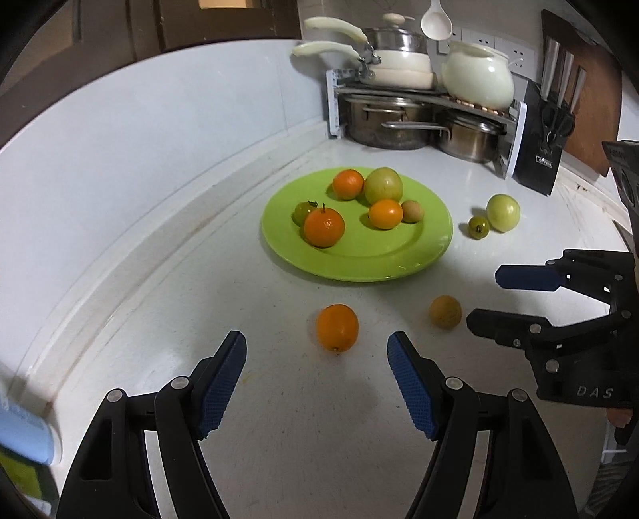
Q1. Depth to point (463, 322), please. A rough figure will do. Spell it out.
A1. eighteen centimetres

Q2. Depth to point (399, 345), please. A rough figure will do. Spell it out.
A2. ten centimetres

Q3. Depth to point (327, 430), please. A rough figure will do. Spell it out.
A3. fourteen centimetres

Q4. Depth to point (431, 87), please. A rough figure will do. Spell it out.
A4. thirty-five centimetres

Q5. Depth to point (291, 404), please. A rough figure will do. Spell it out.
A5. fifteen centimetres

